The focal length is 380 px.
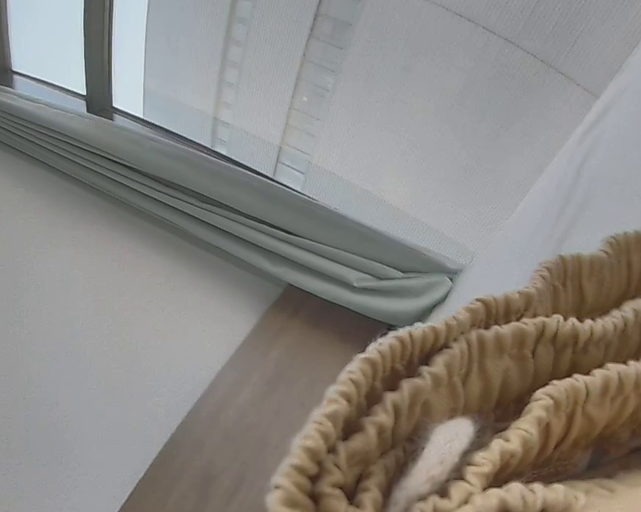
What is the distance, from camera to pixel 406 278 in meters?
1.147

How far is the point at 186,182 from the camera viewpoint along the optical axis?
1.295m

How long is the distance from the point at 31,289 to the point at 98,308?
29.4 centimetres

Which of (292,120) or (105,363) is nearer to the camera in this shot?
(105,363)

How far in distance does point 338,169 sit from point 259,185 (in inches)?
10.20

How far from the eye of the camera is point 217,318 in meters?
1.249

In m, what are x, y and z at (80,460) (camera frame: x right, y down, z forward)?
(-0.652, 0.495, 0.813)

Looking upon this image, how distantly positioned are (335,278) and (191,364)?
520 millimetres

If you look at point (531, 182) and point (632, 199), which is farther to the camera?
point (531, 182)

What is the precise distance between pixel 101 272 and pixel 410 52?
3.992 feet

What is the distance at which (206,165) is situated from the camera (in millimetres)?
1262

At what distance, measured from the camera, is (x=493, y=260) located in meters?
0.816

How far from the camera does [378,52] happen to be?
1013mm

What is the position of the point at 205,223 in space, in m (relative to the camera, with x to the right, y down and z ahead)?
(-0.400, -0.122, 1.326)

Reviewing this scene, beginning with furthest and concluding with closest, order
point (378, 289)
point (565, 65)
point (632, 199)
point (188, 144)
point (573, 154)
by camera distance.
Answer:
point (188, 144) > point (378, 289) > point (565, 65) > point (573, 154) > point (632, 199)

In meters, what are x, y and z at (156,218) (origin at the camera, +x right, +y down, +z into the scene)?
(-0.678, -0.172, 1.552)

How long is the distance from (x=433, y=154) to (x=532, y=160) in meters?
0.279

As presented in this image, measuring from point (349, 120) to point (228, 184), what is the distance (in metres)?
0.429

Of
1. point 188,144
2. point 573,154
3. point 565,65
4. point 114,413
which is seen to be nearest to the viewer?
point 573,154

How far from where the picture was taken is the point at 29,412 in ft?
2.873

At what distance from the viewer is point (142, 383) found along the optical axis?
3.345 ft

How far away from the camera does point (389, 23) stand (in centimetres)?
96.2
